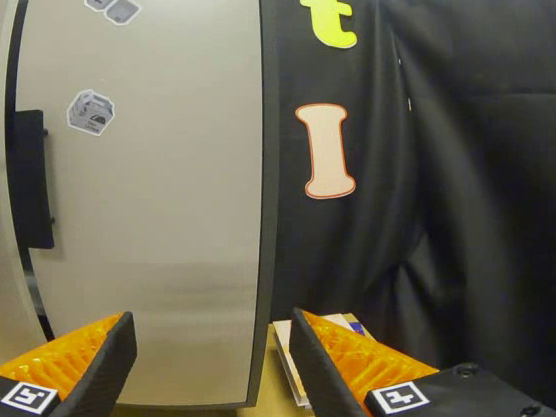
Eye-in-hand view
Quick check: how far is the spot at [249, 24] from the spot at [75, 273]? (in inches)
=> 13.5in.
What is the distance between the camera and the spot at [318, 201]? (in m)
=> 0.957m.
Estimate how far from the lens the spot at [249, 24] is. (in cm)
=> 26.8cm.
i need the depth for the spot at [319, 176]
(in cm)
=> 94.9cm.
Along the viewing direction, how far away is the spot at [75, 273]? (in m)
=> 0.272m.
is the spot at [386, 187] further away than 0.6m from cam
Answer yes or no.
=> Yes.
